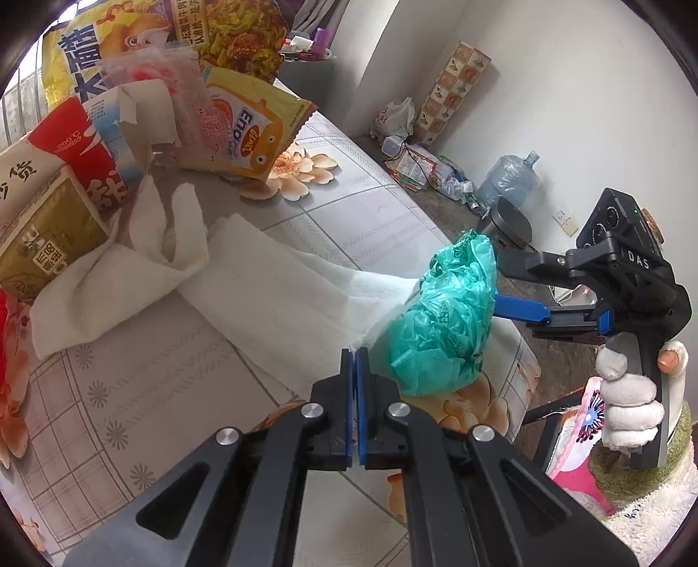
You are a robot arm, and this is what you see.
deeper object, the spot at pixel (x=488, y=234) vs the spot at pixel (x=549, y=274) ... the spot at pixel (x=488, y=234)
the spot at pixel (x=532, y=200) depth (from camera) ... 125.0 centimetres
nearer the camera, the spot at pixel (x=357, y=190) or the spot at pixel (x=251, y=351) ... the spot at pixel (x=251, y=351)
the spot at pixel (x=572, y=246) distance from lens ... 119.7 centimetres
